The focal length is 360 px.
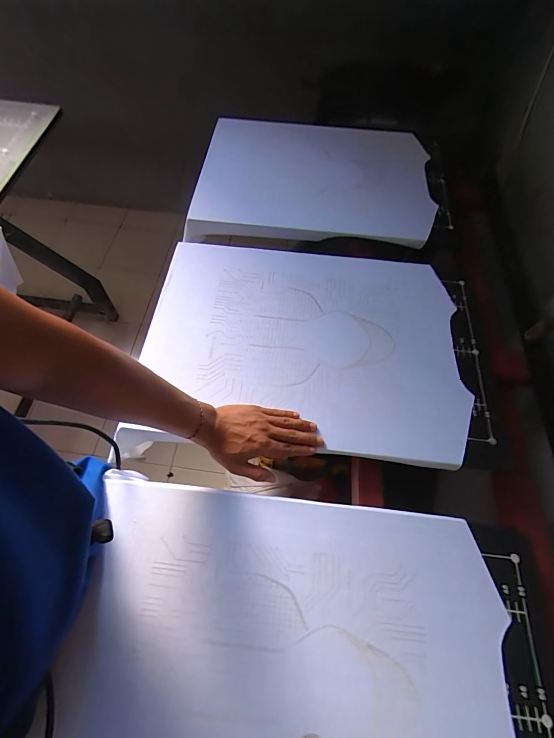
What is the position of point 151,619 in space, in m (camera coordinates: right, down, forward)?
(-0.151, 0.301, 0.434)

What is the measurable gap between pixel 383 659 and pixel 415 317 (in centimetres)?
51.9

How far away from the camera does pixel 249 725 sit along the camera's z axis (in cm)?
39.3

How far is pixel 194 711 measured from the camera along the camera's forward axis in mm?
401

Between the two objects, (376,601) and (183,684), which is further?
(376,601)

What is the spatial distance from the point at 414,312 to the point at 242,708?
62.8 centimetres

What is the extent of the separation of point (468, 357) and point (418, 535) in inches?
12.44

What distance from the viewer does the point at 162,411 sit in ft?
1.37

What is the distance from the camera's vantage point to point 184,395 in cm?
46.7

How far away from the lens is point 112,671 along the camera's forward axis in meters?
0.41

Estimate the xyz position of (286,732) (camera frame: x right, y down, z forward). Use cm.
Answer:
(1.1, 38.8, 38.8)

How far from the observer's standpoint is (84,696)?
1.295 ft

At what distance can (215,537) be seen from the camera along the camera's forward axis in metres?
0.48

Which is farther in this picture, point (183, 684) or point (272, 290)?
point (272, 290)

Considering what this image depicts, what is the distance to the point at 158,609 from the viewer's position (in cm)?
44.0

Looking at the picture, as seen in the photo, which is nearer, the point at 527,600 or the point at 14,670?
the point at 14,670

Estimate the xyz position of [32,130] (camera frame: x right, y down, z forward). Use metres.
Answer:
(-0.680, -0.664, 0.983)

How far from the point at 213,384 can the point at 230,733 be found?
16.60 inches

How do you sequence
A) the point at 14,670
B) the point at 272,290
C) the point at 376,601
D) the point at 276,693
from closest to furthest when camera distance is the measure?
the point at 14,670, the point at 276,693, the point at 376,601, the point at 272,290

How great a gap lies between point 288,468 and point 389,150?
3.020 ft

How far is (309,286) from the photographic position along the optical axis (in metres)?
0.71

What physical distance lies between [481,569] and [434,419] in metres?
0.21

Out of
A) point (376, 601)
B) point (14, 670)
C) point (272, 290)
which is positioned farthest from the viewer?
point (272, 290)
